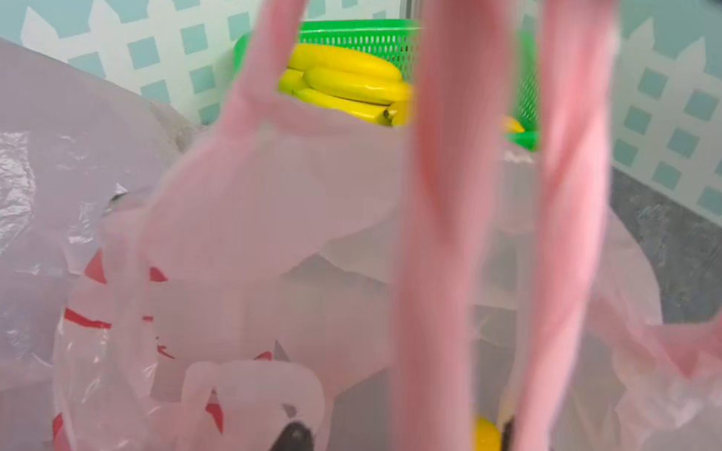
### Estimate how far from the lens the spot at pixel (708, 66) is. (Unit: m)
About 0.522 m

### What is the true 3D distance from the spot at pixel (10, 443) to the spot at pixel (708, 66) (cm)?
About 67.9 cm

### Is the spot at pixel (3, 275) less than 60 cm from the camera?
Yes

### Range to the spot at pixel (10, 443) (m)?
About 0.274 m

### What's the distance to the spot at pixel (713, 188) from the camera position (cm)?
About 57.2 cm

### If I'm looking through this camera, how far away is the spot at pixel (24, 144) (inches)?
About 10.8 in

